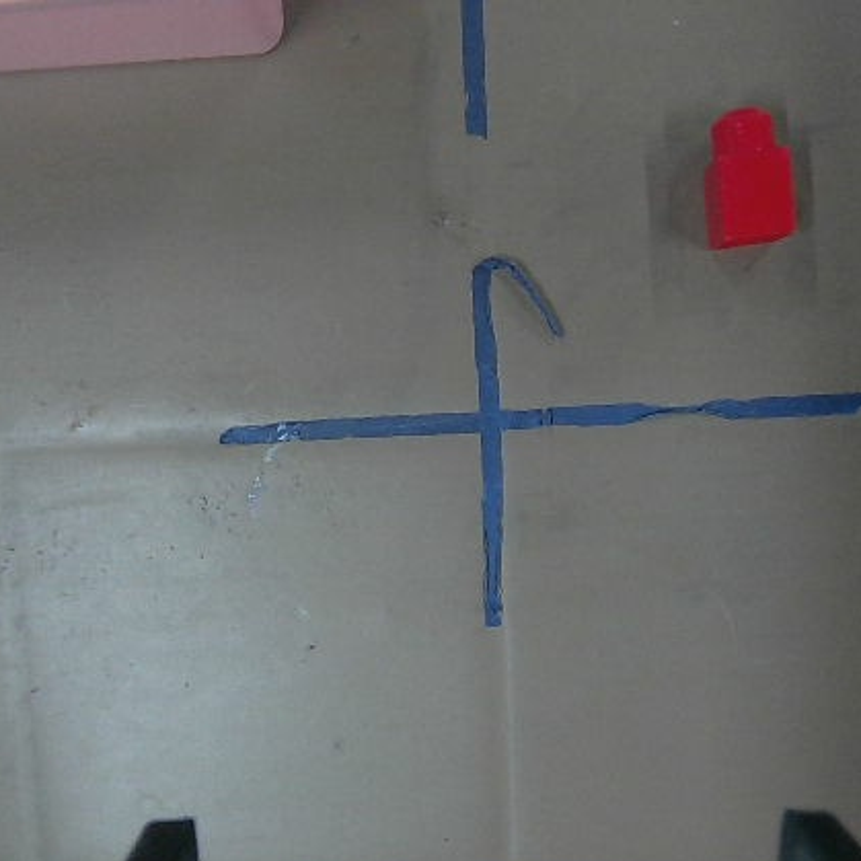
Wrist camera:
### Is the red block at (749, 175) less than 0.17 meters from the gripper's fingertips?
no

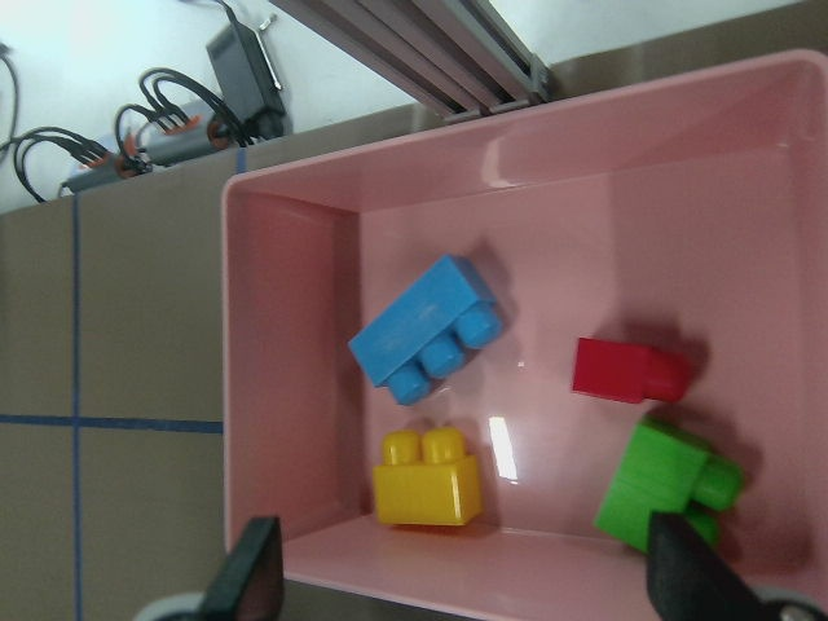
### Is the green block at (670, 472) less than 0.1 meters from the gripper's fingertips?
no

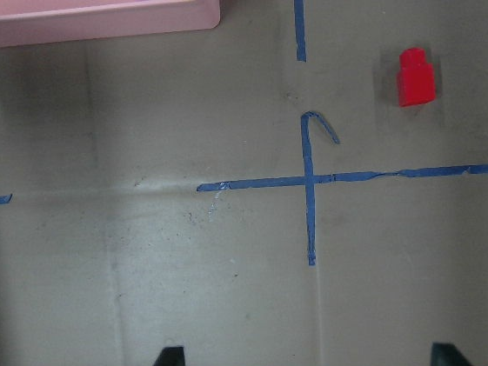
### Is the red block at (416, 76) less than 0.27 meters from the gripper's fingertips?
no

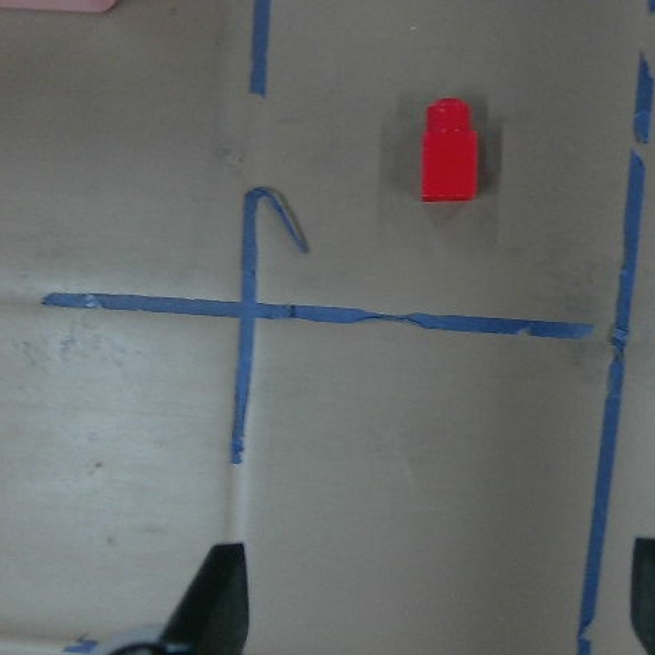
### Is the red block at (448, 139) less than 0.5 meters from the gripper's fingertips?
yes

